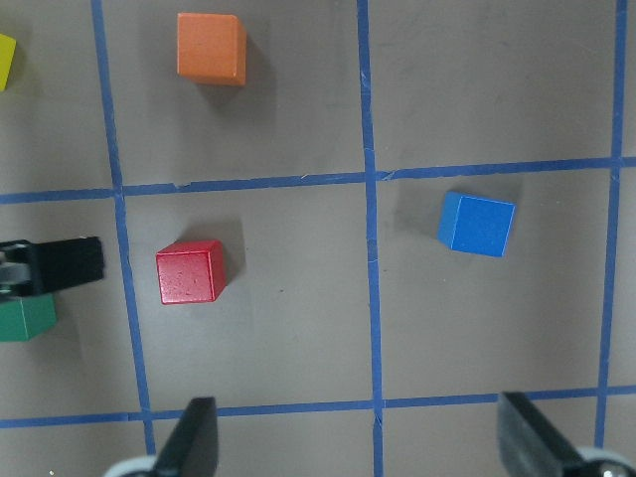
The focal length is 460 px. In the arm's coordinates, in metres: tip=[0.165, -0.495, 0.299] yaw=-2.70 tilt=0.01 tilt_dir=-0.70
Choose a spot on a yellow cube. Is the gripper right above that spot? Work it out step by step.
Yellow cube: pixel (7, 44)
Going straight down, the gripper lands at: (333, 265)
Offset right in the picture ≈ -0.285 m
Offset up in the picture ≈ 0.209 m
Picture right, in the arm's axes = (cos(yaw), sin(yaw)) = (cos(-2.70), sin(-2.70)) = (-0.904, -0.427)
Picture up, in the arm's axes = (-sin(yaw), cos(yaw)) = (0.427, -0.904)
Move = offset right · picture right + offset up · picture up = -0.285 · (-0.904, -0.427) + 0.209 · (0.427, -0.904) = (0.347, -0.067) m
Goal = tip + move = (0.165, -0.495) + (0.347, -0.067) = (0.512, -0.562) m
Distance to move = √(0.347² + (-0.067)²) = 0.353 m
Lined up (within 0.02 m)? 0.353 ≥ 0.02, so no
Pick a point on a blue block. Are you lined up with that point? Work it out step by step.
Blue block: pixel (475, 224)
Going straight down, the gripper lands at: (333, 265)
Offset right in the picture ≈ 0.122 m
Offset up in the picture ≈ 0.042 m
Picture right, in the arm's axes = (cos(yaw), sin(yaw)) = (cos(-2.70), sin(-2.70)) = (-0.904, -0.427)
Picture up, in the arm's axes = (-sin(yaw), cos(yaw)) = (0.427, -0.904)
Move = offset right · picture right + offset up · picture up = 0.122 · (-0.904, -0.427) + 0.042 · (0.427, -0.904) = (-0.092, -0.090) m
Goal = tip + move = (0.165, -0.495) + (-0.092, -0.090) = (0.073, -0.585) m
Distance to move = √((-0.092)² + (-0.090)²) = 0.129 m
Lined up (within 0.02 m)? 0.129 ≥ 0.02, so no
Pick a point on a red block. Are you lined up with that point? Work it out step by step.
Red block: pixel (191, 270)
Going straight down, the gripper lands at: (333, 265)
Offset right in the picture ≈ -0.127 m
Offset up in the picture ≈ 0.006 m
Picture right, in the arm's axes = (cos(yaw), sin(yaw)) = (cos(-2.70), sin(-2.70)) = (-0.904, -0.427)
Picture up, in the arm's axes = (-sin(yaw), cos(yaw)) = (0.427, -0.904)
Move = offset right · picture right + offset up · picture up = -0.127 · (-0.904, -0.427) + 0.006 · (0.427, -0.904) = (0.117, 0.049) m
Goal = tip + move = (0.165, -0.495) + (0.117, 0.049) = (0.282, -0.446) m
Distance to move = √(0.117² + 0.049²) = 0.127 m
Lined up (within 0.02 m)? 0.127 ≥ 0.02, so no
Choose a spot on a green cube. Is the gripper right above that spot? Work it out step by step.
Green cube: pixel (27, 317)
Going straight down, the gripper lands at: (333, 265)
Offset right in the picture ≈ -0.282 m
Offset up in the picture ≈ -0.036 m
Picture right, in the arm's axes = (cos(yaw), sin(yaw)) = (cos(-2.70), sin(-2.70)) = (-0.904, -0.427)
Picture up, in the arm's axes = (-sin(yaw), cos(yaw)) = (0.427, -0.904)
Move = offset right · picture right + offset up · picture up = -0.282 · (-0.904, -0.427) + (-0.036) · (0.427, -0.904) = (0.240, 0.153) m
Goal = tip + move = (0.165, -0.495) + (0.240, 0.153) = (0.405, -0.342) m
Distance to move = √(0.240² + 0.153²) = 0.285 m
Lined up (within 0.02 m)? 0.285 ≥ 0.02, so no
